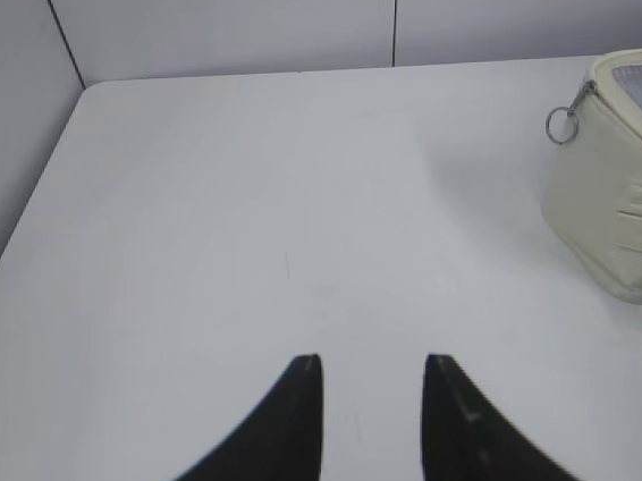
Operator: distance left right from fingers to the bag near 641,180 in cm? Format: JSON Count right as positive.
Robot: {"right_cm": 19.0}
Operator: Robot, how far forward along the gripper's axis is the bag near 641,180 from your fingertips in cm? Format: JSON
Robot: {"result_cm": 27.5}
